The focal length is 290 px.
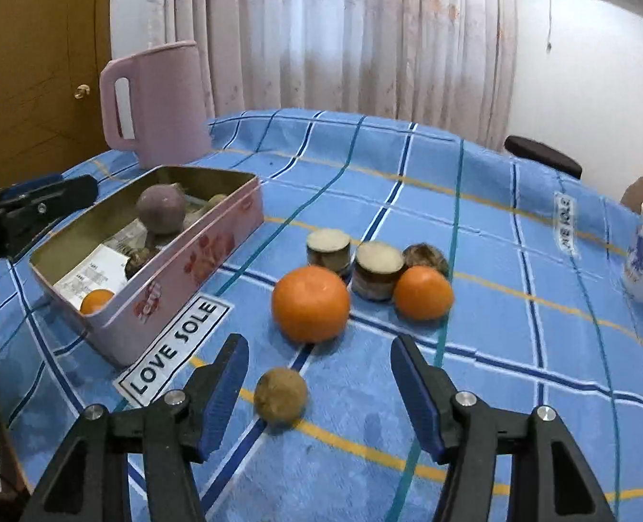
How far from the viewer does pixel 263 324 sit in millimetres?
183

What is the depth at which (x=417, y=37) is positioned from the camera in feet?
3.699

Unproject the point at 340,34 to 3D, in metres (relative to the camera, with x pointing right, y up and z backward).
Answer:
(0.086, 0.979, -0.986)

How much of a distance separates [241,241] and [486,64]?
218.1cm

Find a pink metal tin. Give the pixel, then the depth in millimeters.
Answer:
(200,260), 204 millimeters

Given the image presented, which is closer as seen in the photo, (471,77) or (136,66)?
(136,66)

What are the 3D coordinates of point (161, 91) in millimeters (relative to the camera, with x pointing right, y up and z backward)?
(-250, 267, -353)

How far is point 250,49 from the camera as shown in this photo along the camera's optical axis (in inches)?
34.87

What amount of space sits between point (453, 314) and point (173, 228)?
9.91 inches

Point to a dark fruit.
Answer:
[426, 257]

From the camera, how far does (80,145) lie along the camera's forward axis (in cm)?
75.6

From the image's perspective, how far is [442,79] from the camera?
1.375 meters

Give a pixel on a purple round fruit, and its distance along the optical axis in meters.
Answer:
(161, 210), 0.236 meters

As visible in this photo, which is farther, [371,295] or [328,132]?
[328,132]

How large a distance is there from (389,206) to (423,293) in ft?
0.512

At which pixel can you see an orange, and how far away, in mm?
(96, 301), 149 mm

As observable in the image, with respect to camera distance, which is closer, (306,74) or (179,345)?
(179,345)

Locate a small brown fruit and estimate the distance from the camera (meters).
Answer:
[280, 396], 0.123 meters

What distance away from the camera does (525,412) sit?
0.124 m

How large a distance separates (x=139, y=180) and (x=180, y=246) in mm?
164

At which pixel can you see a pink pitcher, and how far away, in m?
(157, 102), 0.362 m

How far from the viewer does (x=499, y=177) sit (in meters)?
0.314

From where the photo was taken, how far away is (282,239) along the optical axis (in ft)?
0.839
